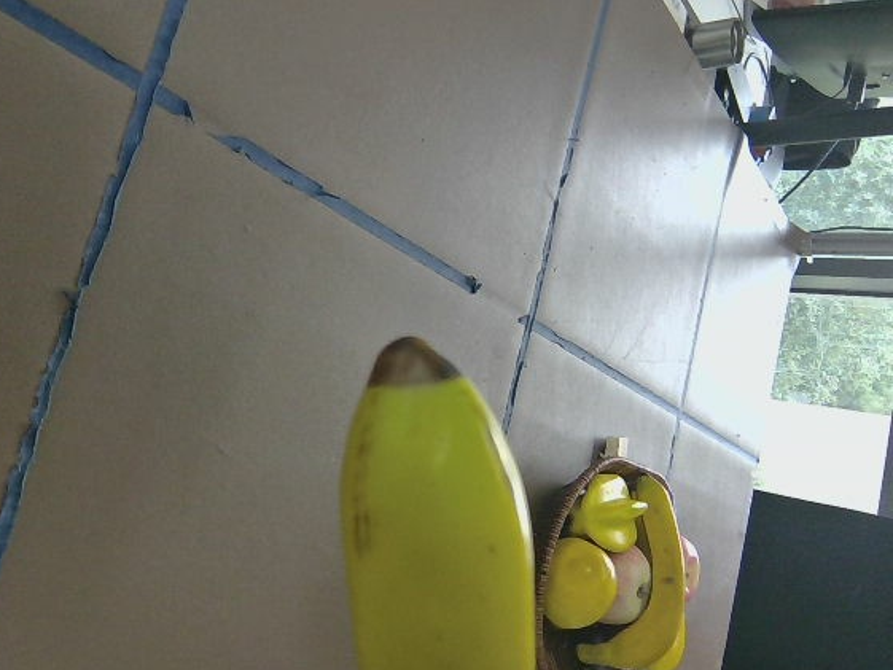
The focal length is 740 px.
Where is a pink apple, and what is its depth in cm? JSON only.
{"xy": [632, 568], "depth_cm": 69.0}
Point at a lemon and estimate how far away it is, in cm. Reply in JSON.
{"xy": [583, 580], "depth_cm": 63.7}
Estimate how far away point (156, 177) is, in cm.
37.3
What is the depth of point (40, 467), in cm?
34.3
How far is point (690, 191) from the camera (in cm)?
90.7
